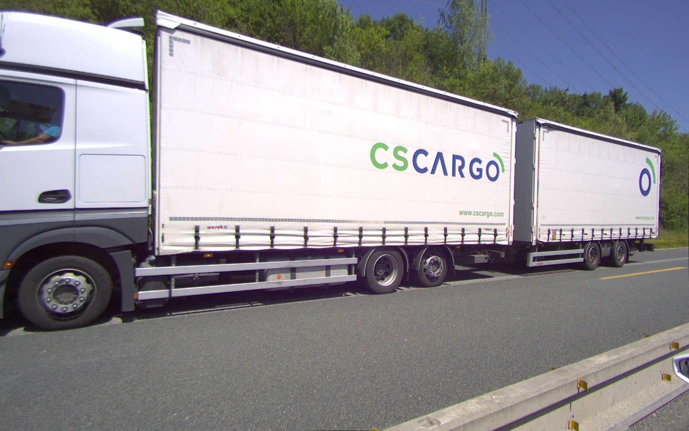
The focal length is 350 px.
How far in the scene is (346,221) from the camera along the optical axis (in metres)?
6.58

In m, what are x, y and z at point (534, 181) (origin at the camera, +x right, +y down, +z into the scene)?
(4.90, -0.92, 9.24)

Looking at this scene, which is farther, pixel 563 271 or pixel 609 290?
pixel 563 271

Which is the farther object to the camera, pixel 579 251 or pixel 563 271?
pixel 579 251

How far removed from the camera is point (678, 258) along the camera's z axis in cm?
1382

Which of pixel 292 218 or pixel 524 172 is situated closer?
pixel 292 218

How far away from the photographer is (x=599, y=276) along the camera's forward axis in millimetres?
9120

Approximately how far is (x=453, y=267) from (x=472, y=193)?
5.47ft

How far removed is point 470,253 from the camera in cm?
824

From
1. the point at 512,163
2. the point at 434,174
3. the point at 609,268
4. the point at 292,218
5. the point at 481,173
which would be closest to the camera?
the point at 292,218

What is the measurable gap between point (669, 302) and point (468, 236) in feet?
12.0

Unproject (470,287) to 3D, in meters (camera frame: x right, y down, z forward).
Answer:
(2.54, 1.37, 7.30)

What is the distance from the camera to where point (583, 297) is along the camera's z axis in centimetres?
664

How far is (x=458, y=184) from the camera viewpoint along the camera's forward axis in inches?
304

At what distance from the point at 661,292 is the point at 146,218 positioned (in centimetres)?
966

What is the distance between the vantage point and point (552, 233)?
9.73 metres

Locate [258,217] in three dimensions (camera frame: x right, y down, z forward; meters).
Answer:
(-1.38, -0.02, 5.47)

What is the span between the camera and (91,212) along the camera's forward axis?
14.7ft

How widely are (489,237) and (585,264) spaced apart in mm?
5382

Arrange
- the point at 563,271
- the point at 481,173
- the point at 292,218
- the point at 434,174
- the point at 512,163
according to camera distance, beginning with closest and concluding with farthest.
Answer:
1. the point at 292,218
2. the point at 434,174
3. the point at 481,173
4. the point at 512,163
5. the point at 563,271

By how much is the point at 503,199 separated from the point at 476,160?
1.32 metres

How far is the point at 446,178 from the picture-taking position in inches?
297

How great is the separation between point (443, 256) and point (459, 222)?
0.81 m
